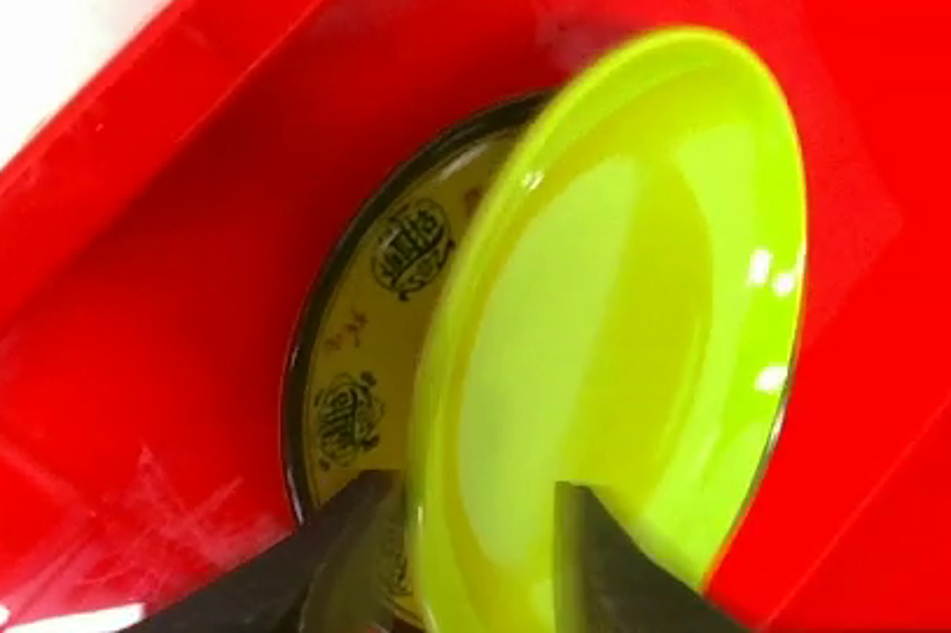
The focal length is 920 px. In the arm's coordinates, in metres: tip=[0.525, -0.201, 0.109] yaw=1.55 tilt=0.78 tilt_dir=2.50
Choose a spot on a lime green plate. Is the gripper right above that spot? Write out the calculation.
Lime green plate: at (613, 328)
Spot straight below the gripper: (425, 464)
Error right in the image ~ 0.062 m
Error up in the image ~ 0.013 m
Image right, in the arm's axes = (cos(yaw), sin(yaw)) = (cos(1.55), sin(1.55)) = (0.021, 1.000)
Image up, in the arm's axes = (-sin(yaw), cos(yaw)) = (-1.000, 0.021)
Move = error right * image right + error up * image up = 0.062 * (0.021, 1.000) + 0.013 * (-1.000, 0.021) = (-0.012, 0.062) m
Goal = tip + move = (0.525, -0.201) + (-0.012, 0.062) = (0.513, -0.139) m
Distance to move = sqrt((-0.012)**2 + 0.062**2) = 0.063 m
Lined up (within 0.02 m)? 0.063 >= 0.02, so no
